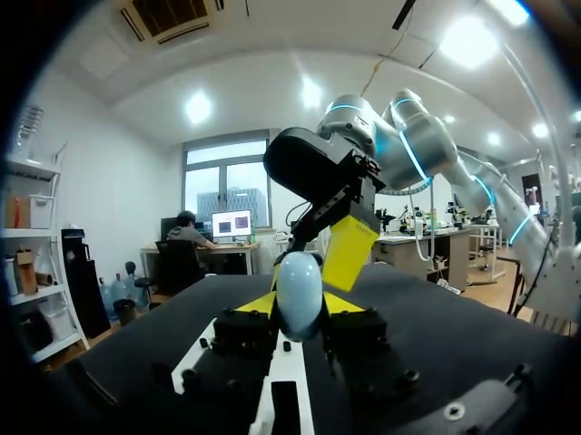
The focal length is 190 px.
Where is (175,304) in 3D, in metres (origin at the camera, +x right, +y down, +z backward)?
(-0.292, 0.198, -0.352)

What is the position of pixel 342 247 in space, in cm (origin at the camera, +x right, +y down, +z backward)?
(2.4, 1.5, -10.3)

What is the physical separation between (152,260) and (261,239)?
1685 millimetres

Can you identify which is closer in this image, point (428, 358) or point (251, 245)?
point (428, 358)

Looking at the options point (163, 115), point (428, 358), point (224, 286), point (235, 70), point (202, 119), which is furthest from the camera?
point (202, 119)

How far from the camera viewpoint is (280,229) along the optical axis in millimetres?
2847

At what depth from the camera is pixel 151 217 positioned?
2.194 m

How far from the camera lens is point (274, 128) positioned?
109.29 inches

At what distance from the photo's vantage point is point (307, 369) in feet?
0.564

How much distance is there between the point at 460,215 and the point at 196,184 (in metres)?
3.848

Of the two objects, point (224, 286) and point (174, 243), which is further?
point (174, 243)

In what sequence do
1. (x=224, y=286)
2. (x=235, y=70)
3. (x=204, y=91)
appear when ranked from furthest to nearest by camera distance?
(x=204, y=91) → (x=235, y=70) → (x=224, y=286)

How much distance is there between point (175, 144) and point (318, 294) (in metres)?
3.602

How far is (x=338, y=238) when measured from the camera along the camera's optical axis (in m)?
0.109

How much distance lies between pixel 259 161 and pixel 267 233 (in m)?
1.185

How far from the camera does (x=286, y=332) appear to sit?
9.2cm

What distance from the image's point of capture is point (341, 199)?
178 millimetres

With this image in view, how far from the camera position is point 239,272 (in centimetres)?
217.0

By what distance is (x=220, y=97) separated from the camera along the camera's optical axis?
5.887 feet

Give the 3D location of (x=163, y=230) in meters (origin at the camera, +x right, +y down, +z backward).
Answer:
(-1.940, 0.131, -2.248)

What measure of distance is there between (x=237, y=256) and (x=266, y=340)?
7.465 feet

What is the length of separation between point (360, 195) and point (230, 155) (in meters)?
3.258

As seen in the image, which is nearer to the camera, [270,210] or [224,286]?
[224,286]
